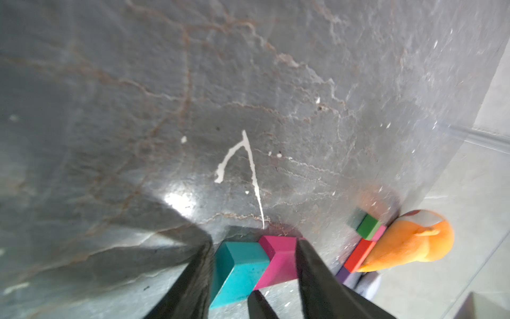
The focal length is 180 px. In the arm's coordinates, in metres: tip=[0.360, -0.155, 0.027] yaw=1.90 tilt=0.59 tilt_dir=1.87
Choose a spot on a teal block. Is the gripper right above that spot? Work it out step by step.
Teal block: pixel (240, 271)
Spot straight below the gripper: (250, 247)
Error right in the image ≈ -0.010 m
Error up in the image ≈ -0.004 m
Image right, in the arm's axes = (cos(yaw), sin(yaw)) = (cos(1.90), sin(1.90)) = (-0.323, 0.946)
Image up, in the arm's axes = (-sin(yaw), cos(yaw)) = (-0.946, -0.323)
Move = error right × image right + error up × image up = -0.010 × (-0.323, 0.946) + (-0.004) × (-0.946, -0.323) = (0.007, -0.008) m
Target = tip + move = (0.360, -0.155) + (0.007, -0.008) = (0.367, -0.163) m
Distance to move = √(0.007² + (-0.008)²) = 0.011 m
Lined up (within 0.02 m)? 0.011 < 0.02, so yes
